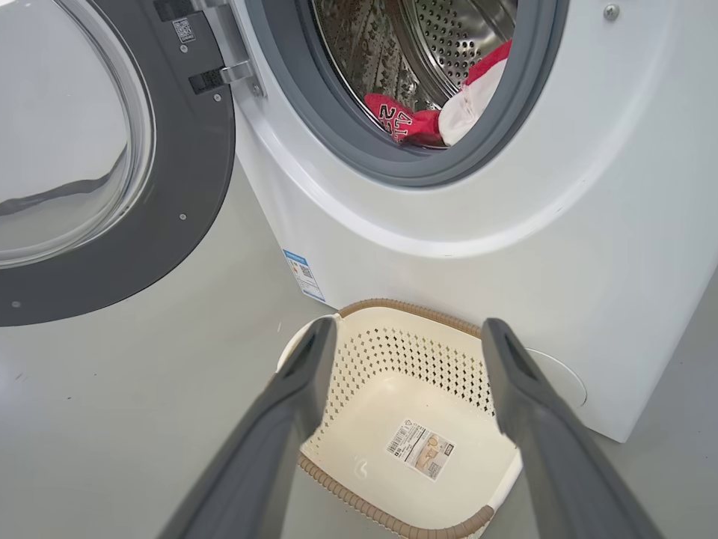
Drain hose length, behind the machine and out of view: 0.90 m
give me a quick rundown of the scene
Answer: A white front-loading washer stands with its round door swung open, and some red and white fabric is inside. A cream basket with a brown rim sits on the grey floor in front of it, with two dark gripper fingers above the basket.
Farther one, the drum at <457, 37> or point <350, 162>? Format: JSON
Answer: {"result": "drum at <457, 37>"}
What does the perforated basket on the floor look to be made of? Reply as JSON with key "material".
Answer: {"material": "plastic"}
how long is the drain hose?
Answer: The drain hose is 0.90 m long.
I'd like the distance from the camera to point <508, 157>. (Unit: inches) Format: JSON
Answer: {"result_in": 11.1}
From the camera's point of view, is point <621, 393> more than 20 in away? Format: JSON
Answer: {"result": false}
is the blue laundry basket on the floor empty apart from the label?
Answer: The basket is cream, not blue, but yes.
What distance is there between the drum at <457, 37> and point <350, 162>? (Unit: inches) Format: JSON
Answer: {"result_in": 11.8}
